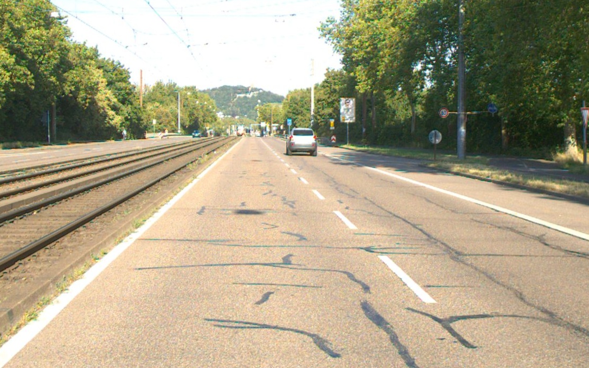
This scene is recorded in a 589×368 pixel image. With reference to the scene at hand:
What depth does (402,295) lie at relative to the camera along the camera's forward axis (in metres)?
8.25

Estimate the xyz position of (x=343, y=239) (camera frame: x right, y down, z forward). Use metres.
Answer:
(0.69, 0.75, 12.39)

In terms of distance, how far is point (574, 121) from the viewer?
50.0m

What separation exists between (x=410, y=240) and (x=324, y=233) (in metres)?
1.34

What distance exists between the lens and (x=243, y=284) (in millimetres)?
8566

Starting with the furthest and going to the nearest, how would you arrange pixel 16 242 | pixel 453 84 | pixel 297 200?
pixel 453 84 → pixel 297 200 → pixel 16 242

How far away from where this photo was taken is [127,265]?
378 inches

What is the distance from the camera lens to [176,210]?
16.2 metres

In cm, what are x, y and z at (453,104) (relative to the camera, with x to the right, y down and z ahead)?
(1109, -531, 6010)

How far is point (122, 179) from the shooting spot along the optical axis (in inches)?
1108

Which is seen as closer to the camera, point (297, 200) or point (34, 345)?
point (34, 345)

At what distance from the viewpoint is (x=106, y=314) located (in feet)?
23.4

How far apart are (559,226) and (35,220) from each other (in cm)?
921

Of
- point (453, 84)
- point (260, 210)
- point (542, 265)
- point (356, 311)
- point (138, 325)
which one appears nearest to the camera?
point (138, 325)

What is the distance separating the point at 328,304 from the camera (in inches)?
302

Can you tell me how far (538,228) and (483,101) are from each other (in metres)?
46.7

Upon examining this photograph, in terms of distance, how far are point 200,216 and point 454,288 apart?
7229mm

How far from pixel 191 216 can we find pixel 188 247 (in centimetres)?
412

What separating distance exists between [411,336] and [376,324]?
0.33m

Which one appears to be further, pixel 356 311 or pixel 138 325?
pixel 356 311

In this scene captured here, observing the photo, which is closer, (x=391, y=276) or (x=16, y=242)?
(x=391, y=276)

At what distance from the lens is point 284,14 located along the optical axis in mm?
51739

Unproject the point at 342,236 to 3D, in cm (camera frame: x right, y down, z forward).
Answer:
(70, 73, 1274)
